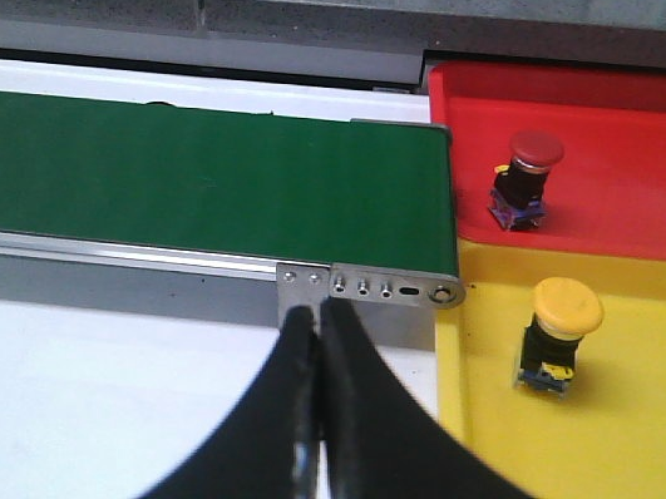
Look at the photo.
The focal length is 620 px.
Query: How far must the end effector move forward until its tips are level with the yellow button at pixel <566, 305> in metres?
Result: 0.200m
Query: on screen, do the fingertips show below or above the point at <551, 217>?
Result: Below
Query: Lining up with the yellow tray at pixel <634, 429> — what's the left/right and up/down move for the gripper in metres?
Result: 0.184m right, then 0.193m down
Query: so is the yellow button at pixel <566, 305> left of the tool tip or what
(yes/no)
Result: No
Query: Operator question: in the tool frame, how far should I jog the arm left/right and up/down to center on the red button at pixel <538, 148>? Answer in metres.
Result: 0.156m right, then 0.061m down
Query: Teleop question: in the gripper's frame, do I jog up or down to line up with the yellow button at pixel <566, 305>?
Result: Down
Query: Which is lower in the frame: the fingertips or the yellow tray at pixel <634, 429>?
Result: The yellow tray at pixel <634, 429>
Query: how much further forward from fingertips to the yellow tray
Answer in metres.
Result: 0.196m
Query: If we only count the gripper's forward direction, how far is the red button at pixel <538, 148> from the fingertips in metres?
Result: 0.328m
